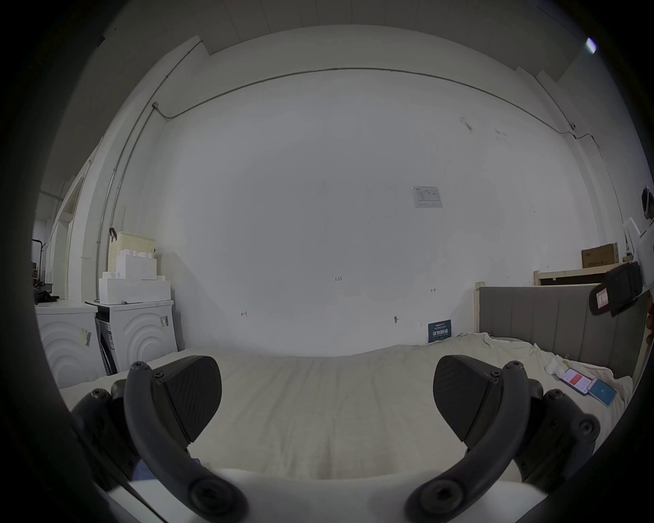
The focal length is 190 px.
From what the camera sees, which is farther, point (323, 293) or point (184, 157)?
point (184, 157)

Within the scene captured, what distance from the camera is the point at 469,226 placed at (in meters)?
1.129

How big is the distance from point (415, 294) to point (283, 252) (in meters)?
0.876

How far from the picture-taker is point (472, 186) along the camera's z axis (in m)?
1.154

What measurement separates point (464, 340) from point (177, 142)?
3.083 m

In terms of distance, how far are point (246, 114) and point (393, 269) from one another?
6.128ft

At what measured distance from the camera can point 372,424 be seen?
415 millimetres

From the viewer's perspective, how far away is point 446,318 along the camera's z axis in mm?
1081

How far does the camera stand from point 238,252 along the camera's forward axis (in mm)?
1220

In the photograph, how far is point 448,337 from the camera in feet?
3.482

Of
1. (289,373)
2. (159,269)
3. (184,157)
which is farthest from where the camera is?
(184,157)

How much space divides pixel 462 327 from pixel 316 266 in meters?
1.079

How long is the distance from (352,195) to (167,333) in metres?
1.615

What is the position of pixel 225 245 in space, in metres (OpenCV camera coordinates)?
(-0.719, -0.119, 1.234)

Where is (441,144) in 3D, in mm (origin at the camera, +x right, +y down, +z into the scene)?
(930, -967, 1208)

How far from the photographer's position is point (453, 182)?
117.0cm

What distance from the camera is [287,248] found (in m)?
1.199

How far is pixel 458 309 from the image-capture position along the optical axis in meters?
1.080

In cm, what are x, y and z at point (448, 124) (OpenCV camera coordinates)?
(109.9, -125.6, 122.4)

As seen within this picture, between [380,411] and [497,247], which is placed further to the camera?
[497,247]

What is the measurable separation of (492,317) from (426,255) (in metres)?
0.580

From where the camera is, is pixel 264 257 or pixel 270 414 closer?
pixel 270 414

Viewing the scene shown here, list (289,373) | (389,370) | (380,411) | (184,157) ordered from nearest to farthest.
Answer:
(380,411)
(389,370)
(289,373)
(184,157)
